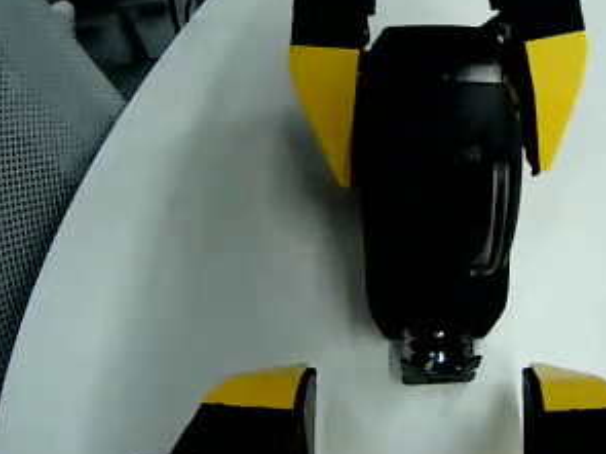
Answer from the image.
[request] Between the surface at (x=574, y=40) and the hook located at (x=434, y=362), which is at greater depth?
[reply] The hook located at (x=434, y=362).
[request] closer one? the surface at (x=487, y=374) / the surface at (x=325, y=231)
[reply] The surface at (x=487, y=374).
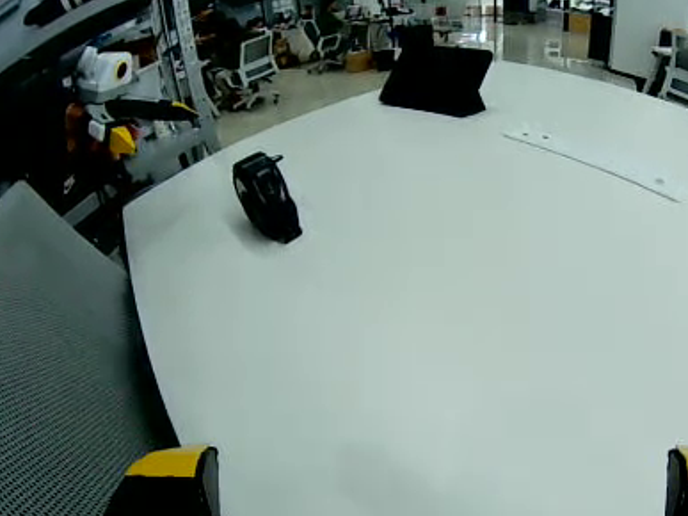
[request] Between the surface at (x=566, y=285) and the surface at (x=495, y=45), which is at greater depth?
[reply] The surface at (x=495, y=45).
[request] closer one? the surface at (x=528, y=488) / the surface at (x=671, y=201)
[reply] The surface at (x=528, y=488).
